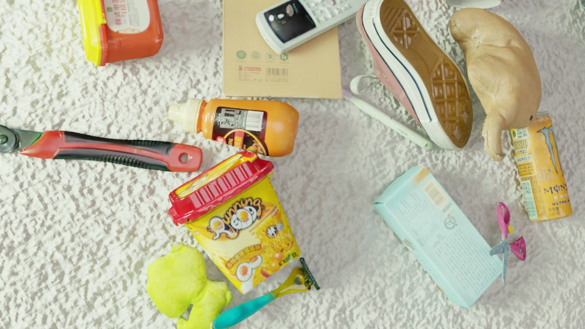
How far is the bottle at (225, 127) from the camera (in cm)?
66.3
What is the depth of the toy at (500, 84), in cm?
72.9
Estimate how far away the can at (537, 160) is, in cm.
77.8
